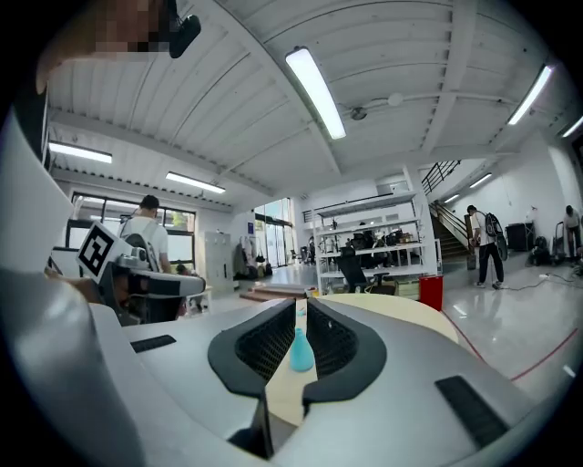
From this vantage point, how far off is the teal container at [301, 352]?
approx. 0.352 m

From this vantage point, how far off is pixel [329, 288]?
approx. 2.567 m

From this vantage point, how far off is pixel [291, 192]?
approx. 3.447 m

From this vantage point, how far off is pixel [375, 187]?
approx. 6.695 m

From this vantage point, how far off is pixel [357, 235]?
approx. 3.255 m

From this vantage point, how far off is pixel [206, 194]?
approx. 3.404 m

